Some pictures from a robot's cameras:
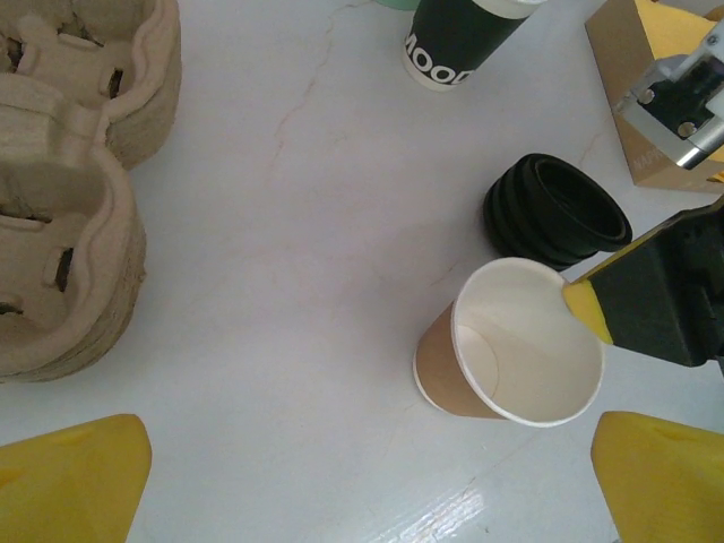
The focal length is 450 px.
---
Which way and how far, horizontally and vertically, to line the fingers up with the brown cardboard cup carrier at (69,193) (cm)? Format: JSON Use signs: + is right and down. {"right_cm": -13.9, "down_cm": -1.5}
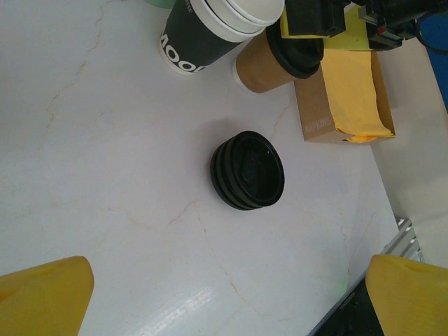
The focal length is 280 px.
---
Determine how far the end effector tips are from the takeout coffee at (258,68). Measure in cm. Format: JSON {"value_cm": 29.8}
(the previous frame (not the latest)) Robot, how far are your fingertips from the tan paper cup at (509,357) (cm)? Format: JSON {"value_cm": 22.2}
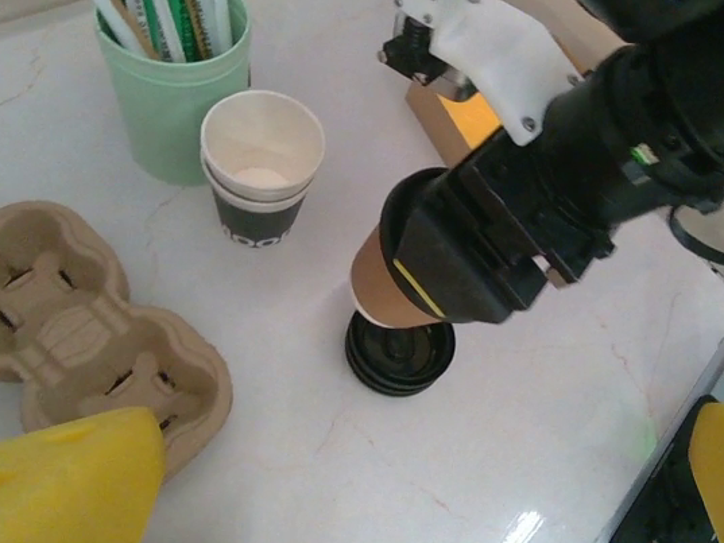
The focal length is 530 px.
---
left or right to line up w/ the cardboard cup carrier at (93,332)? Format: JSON {"value": "left"}
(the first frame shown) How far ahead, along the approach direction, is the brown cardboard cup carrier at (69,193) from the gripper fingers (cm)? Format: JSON {"value_cm": 13.0}
